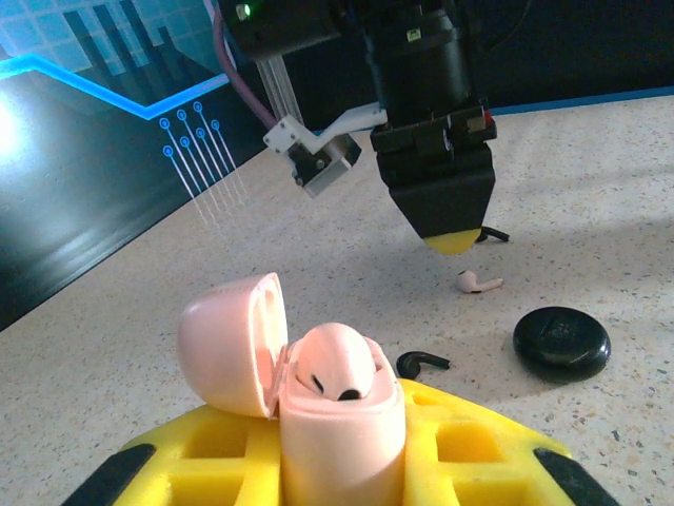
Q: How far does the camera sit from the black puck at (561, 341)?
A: Close to 0.222 m.
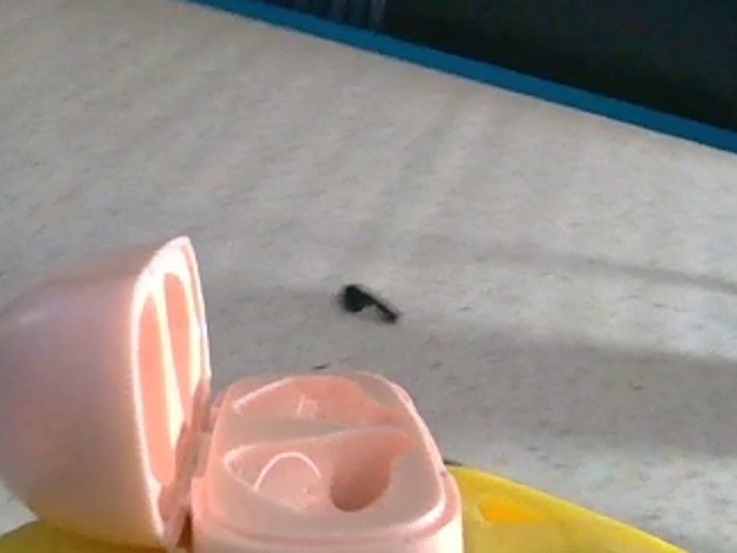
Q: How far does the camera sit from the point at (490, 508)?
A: Close to 0.079 m.
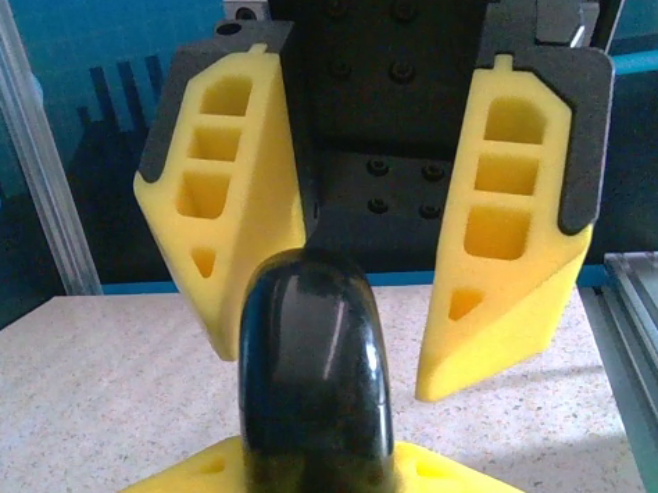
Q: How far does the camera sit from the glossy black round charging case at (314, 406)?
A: Close to 0.061 m.
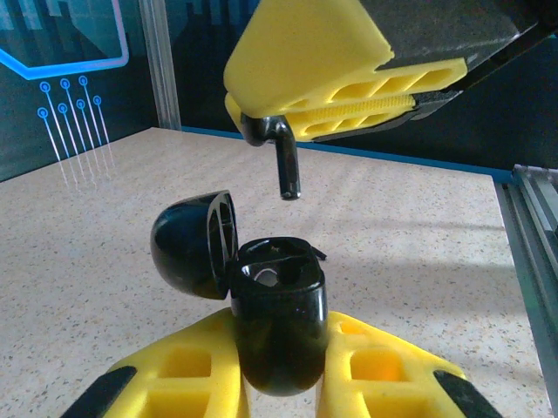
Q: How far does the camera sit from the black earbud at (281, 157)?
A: Close to 0.098 m.
